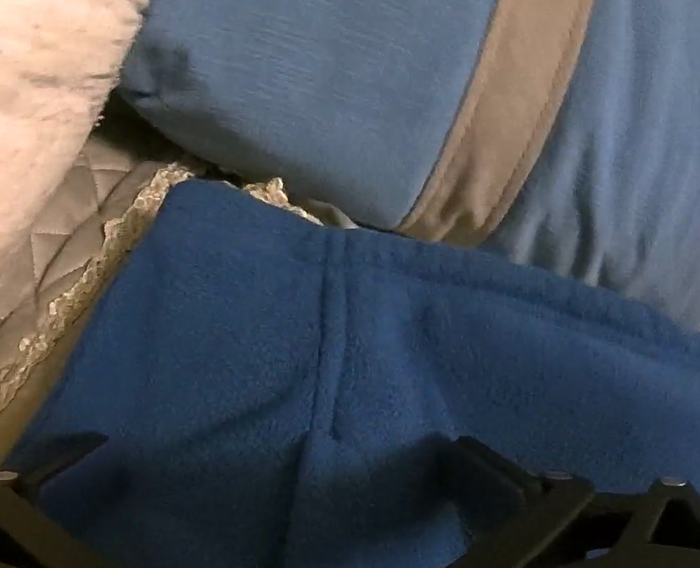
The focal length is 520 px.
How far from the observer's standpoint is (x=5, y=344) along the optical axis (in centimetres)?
15.2

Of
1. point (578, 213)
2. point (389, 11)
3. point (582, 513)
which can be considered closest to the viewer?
point (582, 513)

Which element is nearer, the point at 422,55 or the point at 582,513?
the point at 582,513

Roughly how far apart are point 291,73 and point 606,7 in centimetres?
15.1

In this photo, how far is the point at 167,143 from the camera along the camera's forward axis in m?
0.252

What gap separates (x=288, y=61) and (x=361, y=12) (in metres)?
0.039

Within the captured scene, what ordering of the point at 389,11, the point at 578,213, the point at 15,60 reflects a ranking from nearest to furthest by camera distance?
1. the point at 15,60
2. the point at 389,11
3. the point at 578,213

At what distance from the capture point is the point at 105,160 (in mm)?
238

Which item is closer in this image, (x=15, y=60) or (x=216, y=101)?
(x=15, y=60)

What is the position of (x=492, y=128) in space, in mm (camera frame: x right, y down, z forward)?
(65, -70, 216)

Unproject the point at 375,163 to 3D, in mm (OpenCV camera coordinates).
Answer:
(12, -56, 232)

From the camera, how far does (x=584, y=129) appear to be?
0.692 feet

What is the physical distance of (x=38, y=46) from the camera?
5.10 inches

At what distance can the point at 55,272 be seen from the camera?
182mm

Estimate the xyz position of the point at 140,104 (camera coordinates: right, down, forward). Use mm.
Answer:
(-100, -90, 225)

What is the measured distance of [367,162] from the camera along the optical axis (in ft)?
0.763

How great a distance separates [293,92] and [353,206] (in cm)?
6.5

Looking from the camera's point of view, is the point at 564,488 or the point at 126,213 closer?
the point at 564,488

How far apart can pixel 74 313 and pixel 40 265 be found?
4.0cm

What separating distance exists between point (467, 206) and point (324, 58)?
9.6 cm

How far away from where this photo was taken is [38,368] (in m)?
0.148

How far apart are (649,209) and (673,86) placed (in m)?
0.063

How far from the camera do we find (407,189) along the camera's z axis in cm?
23.9
